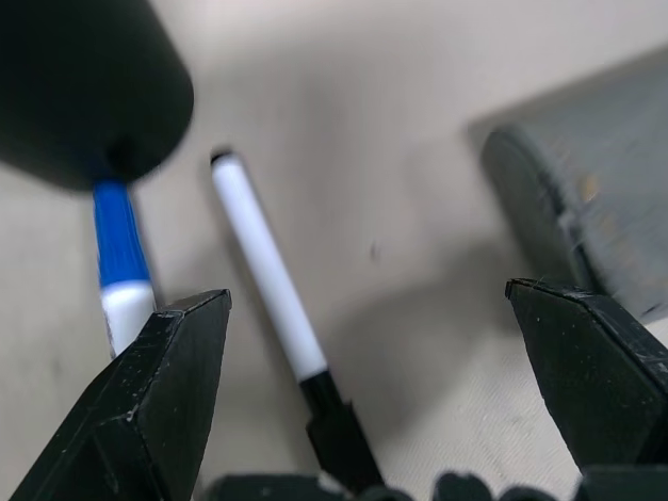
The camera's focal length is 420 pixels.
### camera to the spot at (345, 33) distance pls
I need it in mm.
Somewhere near 147 millimeters.

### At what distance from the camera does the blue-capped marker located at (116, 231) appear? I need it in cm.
About 12.7 centimeters.

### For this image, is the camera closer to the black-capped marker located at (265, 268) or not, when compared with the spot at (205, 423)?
Nope

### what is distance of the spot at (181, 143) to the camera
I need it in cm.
That's 14.0 centimeters.

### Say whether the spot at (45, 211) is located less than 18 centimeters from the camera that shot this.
Yep

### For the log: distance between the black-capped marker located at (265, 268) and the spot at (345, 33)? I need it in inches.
Close to 3.4 inches.

